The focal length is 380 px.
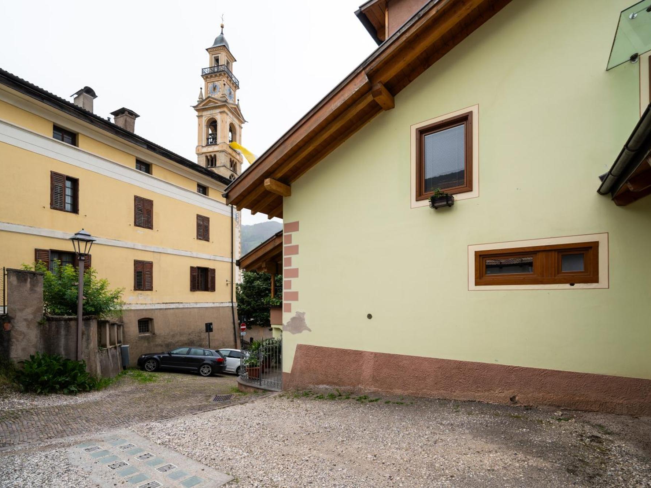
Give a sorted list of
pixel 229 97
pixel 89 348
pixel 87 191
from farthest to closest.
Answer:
1. pixel 229 97
2. pixel 87 191
3. pixel 89 348

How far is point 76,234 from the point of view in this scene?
38.5 feet

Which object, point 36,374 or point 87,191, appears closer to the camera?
point 36,374

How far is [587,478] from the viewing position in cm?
355

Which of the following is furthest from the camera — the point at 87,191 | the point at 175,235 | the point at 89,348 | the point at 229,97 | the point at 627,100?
the point at 229,97

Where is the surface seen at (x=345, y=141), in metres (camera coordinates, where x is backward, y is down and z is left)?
(-8.13, -2.20, -0.44)

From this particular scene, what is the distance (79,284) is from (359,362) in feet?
30.5

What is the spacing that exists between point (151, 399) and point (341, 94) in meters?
9.51

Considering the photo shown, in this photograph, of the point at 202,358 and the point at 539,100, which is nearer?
the point at 539,100

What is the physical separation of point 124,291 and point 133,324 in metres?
1.87

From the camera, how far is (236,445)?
5138 millimetres

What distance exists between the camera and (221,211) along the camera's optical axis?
26190 millimetres

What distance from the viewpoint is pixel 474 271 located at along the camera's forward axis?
6.25 meters

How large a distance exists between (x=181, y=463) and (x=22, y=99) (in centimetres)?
1680

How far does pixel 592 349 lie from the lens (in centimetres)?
522

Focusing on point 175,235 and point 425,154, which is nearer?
point 425,154

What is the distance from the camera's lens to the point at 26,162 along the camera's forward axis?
15372mm

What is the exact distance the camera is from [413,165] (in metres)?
7.14

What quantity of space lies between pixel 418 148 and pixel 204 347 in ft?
63.0

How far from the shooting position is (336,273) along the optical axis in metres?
7.99

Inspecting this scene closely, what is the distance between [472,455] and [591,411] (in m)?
2.27

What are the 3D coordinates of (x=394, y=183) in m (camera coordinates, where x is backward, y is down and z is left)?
(-7.35, -1.18, -1.36)

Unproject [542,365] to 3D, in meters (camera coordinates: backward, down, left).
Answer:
(-5.57, 1.83, -3.27)
